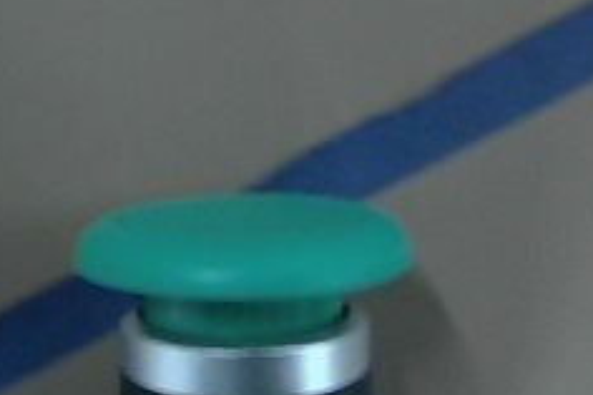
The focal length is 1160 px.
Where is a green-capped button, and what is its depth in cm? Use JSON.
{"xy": [224, 267], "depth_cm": 13.5}
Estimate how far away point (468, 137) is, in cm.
16.3
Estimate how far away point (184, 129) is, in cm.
16.3
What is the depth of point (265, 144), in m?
0.163
